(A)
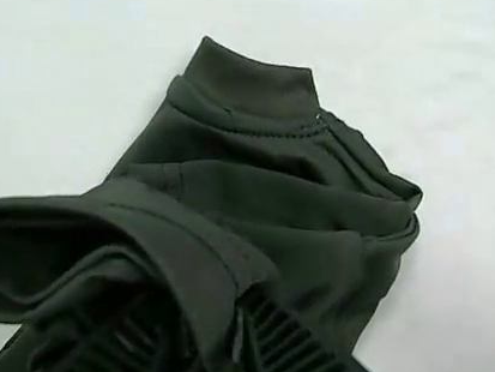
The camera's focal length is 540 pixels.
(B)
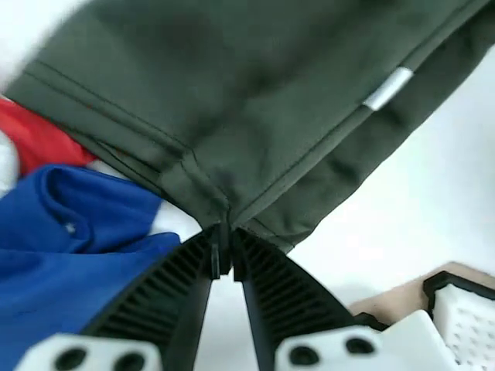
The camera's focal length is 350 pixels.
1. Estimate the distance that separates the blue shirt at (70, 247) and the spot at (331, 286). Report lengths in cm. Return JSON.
{"result_cm": 14.8}
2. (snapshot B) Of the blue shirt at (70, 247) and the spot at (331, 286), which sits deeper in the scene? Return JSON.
{"result": "spot at (331, 286)"}
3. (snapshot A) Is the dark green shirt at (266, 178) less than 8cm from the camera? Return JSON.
{"result": false}
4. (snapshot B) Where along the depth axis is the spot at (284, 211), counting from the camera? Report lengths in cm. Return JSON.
{"result_cm": 18.5}
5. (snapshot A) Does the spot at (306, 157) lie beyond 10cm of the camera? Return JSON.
{"result": true}
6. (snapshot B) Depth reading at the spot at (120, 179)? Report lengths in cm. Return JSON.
{"result_cm": 17.5}
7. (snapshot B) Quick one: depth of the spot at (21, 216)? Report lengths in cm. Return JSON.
{"result_cm": 16.2}
